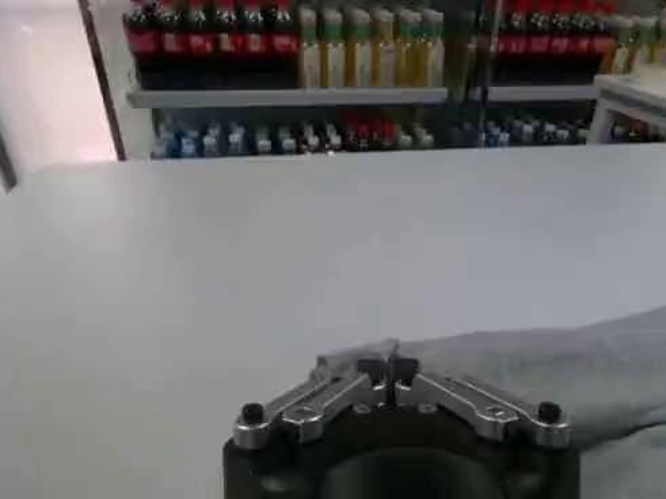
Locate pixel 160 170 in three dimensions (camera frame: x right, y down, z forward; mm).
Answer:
(-204, -94, 547)

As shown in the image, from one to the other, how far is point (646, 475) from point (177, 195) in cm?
45.4

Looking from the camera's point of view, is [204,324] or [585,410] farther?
[204,324]

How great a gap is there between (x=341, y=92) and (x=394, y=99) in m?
0.159

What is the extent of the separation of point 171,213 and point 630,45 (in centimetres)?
155.5

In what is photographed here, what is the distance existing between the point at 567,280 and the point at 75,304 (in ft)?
1.219

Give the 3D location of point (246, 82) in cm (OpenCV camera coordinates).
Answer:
(-23.7, -46.2, 125.5)

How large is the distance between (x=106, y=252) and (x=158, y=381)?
16.8 cm

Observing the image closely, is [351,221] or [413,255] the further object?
[351,221]

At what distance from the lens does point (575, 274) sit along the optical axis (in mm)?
355

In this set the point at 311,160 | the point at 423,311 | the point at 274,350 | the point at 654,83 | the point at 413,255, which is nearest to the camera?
the point at 274,350

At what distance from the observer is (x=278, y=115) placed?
1496mm

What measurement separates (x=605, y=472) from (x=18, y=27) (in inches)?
83.84

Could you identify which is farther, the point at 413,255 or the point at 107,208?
the point at 107,208

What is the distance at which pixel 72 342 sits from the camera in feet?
0.952

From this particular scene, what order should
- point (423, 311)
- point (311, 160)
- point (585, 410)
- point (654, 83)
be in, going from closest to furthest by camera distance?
point (585, 410) → point (423, 311) → point (311, 160) → point (654, 83)

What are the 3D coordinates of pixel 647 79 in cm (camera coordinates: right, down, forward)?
(82.0, -44.4, 111.4)

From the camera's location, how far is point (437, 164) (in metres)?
0.568

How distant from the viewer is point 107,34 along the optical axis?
1141 millimetres

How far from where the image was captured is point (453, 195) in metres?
0.487

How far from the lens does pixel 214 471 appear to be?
0.213 metres

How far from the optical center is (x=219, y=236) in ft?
1.337

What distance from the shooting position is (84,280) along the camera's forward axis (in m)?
0.349
